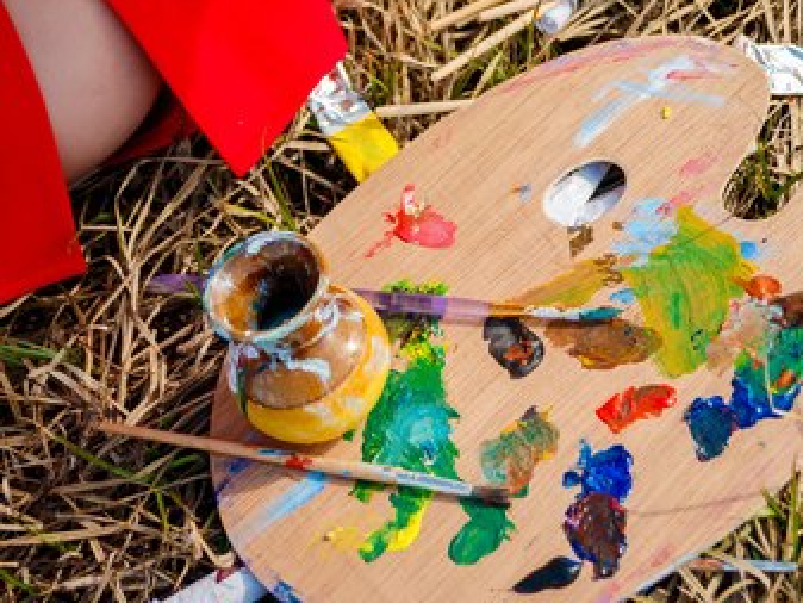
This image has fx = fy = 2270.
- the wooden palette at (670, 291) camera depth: 0.98 m
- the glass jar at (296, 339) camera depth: 0.93 m
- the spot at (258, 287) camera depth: 0.95 m
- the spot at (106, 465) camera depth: 0.99 m
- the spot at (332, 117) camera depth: 1.09 m
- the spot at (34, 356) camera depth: 1.05 m
